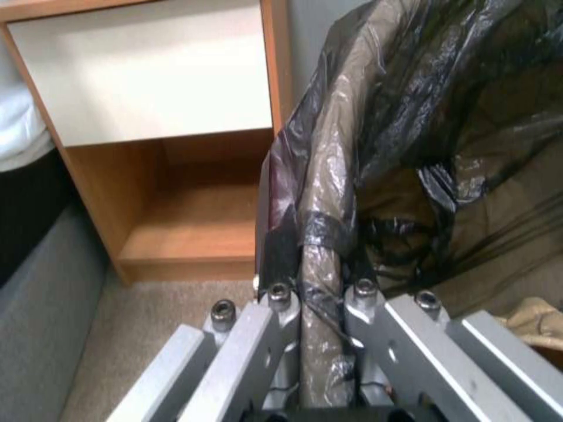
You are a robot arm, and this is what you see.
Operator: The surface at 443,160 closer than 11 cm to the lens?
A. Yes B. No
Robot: B.
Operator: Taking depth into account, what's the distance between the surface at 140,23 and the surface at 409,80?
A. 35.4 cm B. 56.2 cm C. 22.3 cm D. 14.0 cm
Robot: A.
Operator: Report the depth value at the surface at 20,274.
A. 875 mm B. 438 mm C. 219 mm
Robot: B.
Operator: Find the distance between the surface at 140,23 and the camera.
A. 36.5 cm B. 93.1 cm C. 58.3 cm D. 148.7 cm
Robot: A.
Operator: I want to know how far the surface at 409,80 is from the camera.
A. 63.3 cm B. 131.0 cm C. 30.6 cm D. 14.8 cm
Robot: D.
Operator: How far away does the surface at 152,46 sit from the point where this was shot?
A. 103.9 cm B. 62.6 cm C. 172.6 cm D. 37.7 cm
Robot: D.
